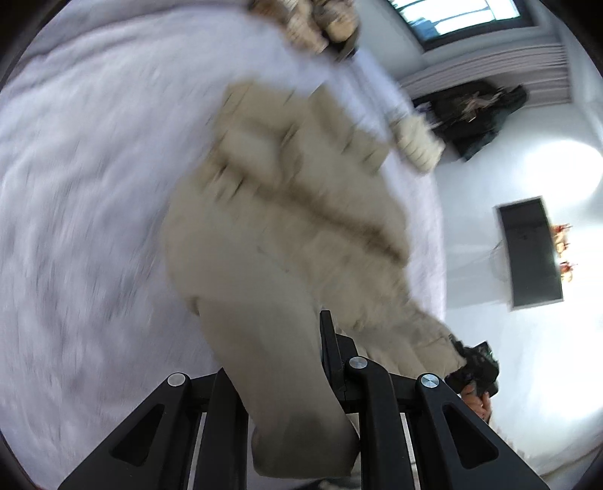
> Would you say the surface at <123, 216> or the ribbed cream pillow at <418, 147> is farther from the camera?
The ribbed cream pillow at <418, 147>.
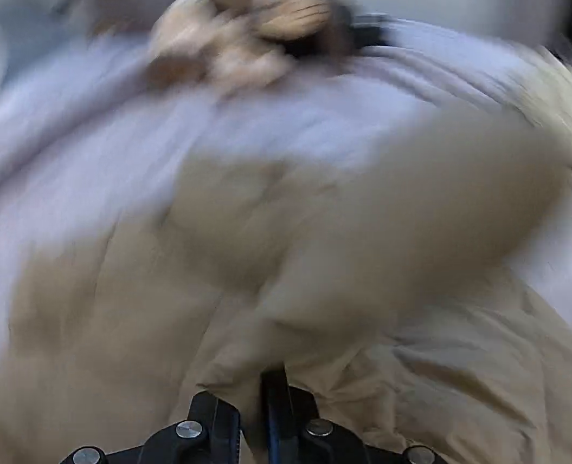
> Would you say the surface at <441, 51> or the surface at <211, 271> is farther from the camera?
The surface at <441, 51>.
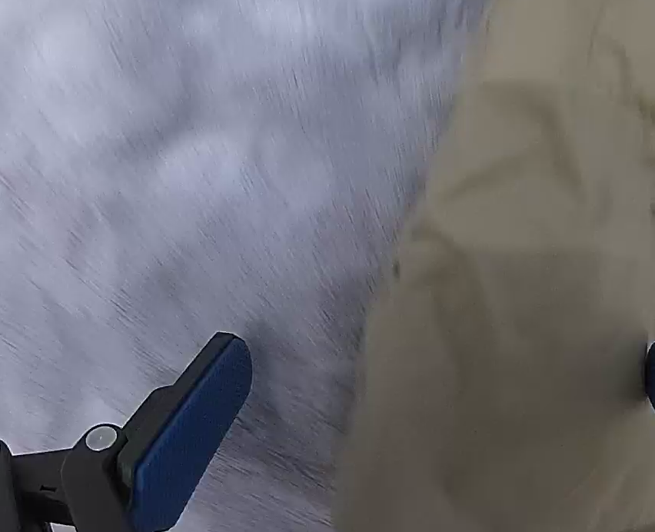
> Would you say the surface at <390, 40> or the surface at <431, 199> is farther from the camera?
The surface at <390, 40>.
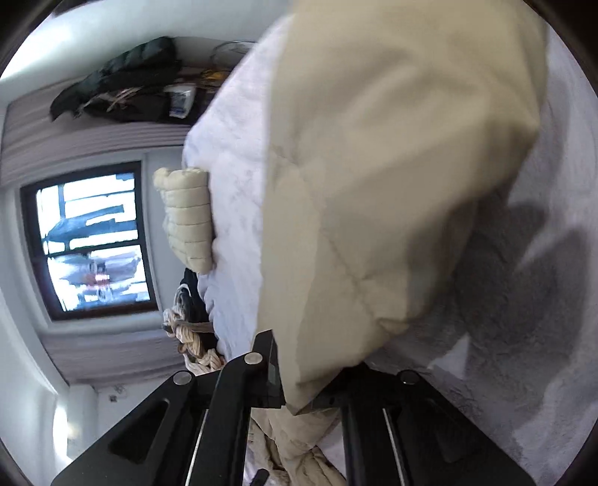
> Would you say the surface at <155, 307> or the surface at <209, 389> is farther from the camera?
The surface at <155, 307>.
